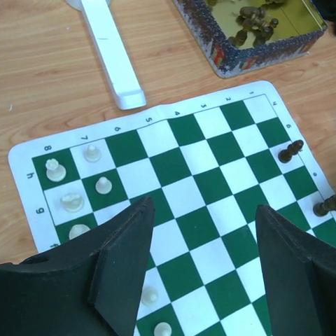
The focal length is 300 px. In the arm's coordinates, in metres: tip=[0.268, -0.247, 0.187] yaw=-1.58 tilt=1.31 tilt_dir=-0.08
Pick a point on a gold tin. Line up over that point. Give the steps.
Gold tin: at (254, 28)
Spot straight below the gripper: (160, 258)
Error right in the picture ≈ 0.110 m
Error up in the picture ≈ 0.332 m
Picture right, in the arm's axes = (cos(yaw), sin(yaw)) = (cos(-1.58), sin(-1.58)) = (-0.009, -1.000)
Picture up, in the arm's axes = (-sin(yaw), cos(yaw)) = (1.000, -0.009)
Move = error right × picture right + error up × picture up = 0.110 × (-0.009, -1.000) + 0.332 × (1.000, -0.009) = (0.331, -0.113) m
Target = tip + move = (0.268, -0.247) + (0.331, -0.113) = (0.599, -0.360) m
Distance to move = √(0.331² + (-0.113)²) = 0.350 m
Lined up before the move (within 0.02 m)? 0.350 ≥ 0.02, so no
